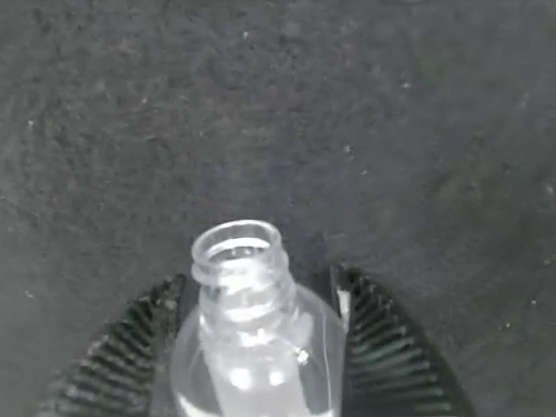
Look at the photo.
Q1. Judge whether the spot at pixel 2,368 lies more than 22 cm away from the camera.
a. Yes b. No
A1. b

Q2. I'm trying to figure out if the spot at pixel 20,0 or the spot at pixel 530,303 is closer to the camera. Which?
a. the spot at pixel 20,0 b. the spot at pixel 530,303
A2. a

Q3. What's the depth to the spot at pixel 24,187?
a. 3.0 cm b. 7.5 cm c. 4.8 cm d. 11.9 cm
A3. d

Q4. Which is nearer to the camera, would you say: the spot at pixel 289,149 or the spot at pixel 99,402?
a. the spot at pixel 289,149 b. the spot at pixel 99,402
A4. b

